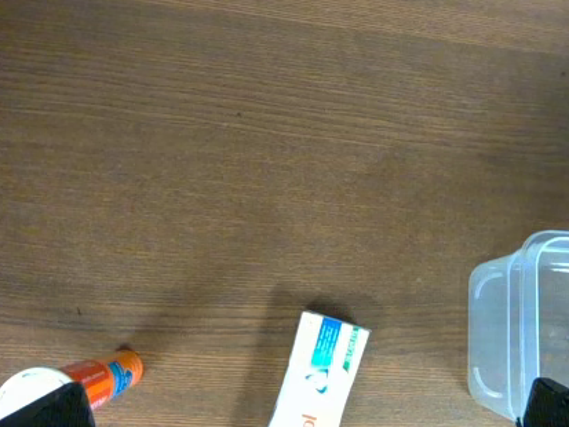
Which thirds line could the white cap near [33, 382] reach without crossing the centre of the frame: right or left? Left
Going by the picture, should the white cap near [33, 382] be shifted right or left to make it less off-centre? Right
